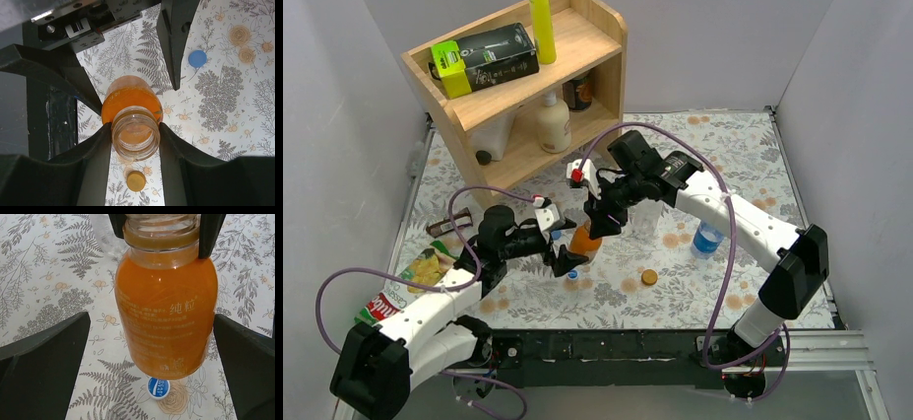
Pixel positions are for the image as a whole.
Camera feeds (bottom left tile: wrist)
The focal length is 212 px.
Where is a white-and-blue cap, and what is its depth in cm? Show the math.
Location: (158, 387)
Opposite edges: (148, 387), (169, 391)
Size in the image = sqrt((169 - 148)^2 + (391 - 387)^2) = 21 px
Actual size: about 2.6 cm
Distance from the camera = focal length * actual size / size in the image = 212 * 2.6 / 21 = 26.2 cm
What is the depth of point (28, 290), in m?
0.32
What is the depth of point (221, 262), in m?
0.36
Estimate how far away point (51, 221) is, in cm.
38.7
